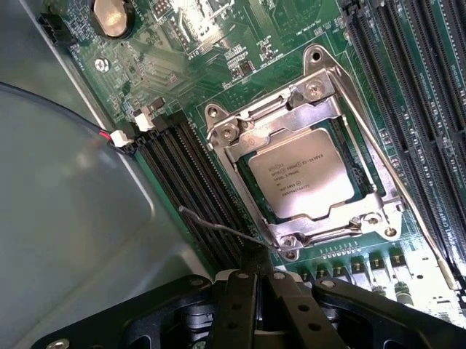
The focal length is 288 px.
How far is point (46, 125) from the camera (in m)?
0.14
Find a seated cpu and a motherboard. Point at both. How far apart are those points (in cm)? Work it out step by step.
Seated cpu: at (310, 178), depth ~ 14.1 cm
Motherboard: at (183, 65), depth ~ 14.7 cm
Offset across the image ~ 8.6 cm
Depth offset = 14.7 - 14.1 = 0.6 cm
Total distance = sqrt(offset across the image**2 + depth offset**2) = sqrt(8.6**2 + 0.6**2) = 8.6 cm
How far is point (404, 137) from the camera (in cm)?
12.3
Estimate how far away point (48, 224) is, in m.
0.13
